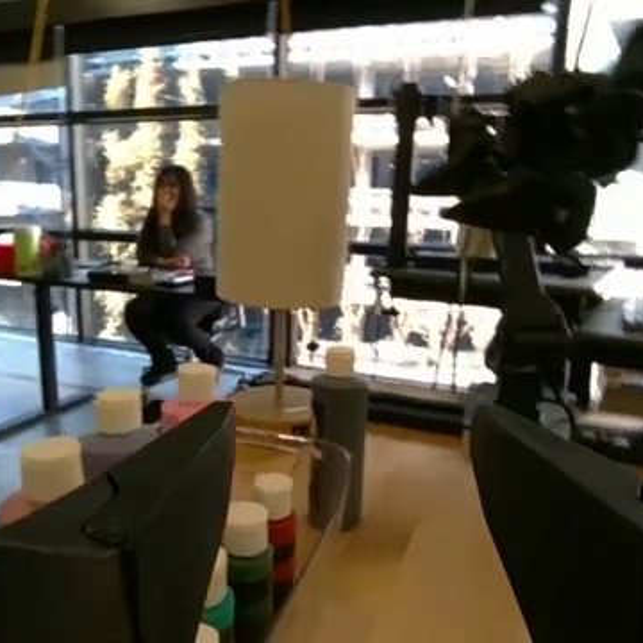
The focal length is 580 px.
Suppose I rotate this shot 90° counterclockwise to make it portrait. Will the white cap located at (52,456) sit higher or lower in the frame than the grey bottle located at (338,386)?
Answer: lower
Turning the camera which way, left or right, would succeed in moving the white cap located at (52,456) toward the centre of the frame?
Answer: left
